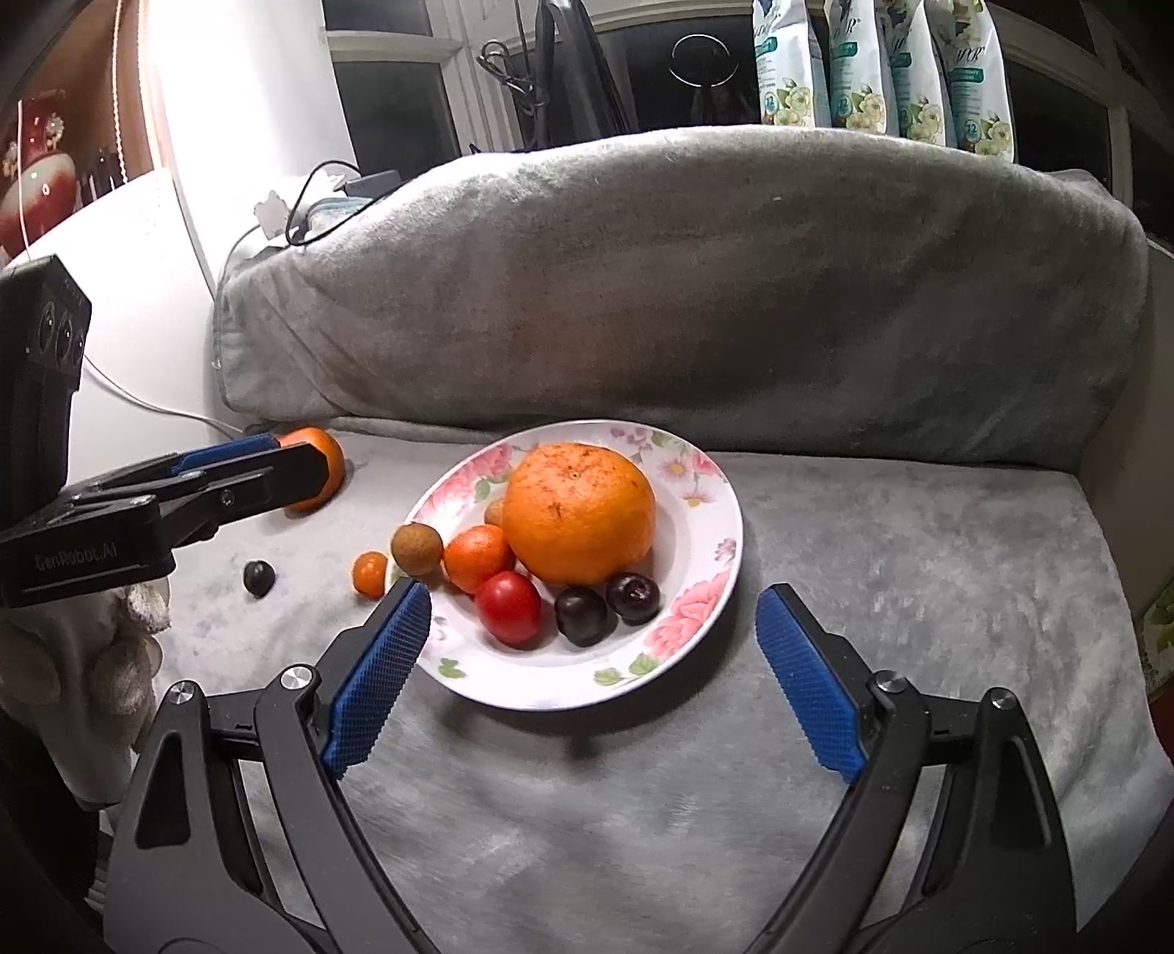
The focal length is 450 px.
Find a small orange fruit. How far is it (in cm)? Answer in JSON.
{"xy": [368, 574], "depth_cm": 23.4}
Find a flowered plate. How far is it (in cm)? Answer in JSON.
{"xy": [695, 558], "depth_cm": 20.1}
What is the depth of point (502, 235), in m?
0.228
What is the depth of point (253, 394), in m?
0.397
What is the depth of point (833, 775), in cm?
12.2
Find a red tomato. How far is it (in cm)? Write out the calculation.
Pixel: (507, 601)
Endpoints: (489, 578), (532, 638)
Apparent size = sqrt((532 - 489)^2 + (638 - 578)^2) = 74 px
Physical size ≈ 3.3 cm
Depth = focal length * physical size / apparent size = 450 * 3.3 / 74 = 20.1 cm
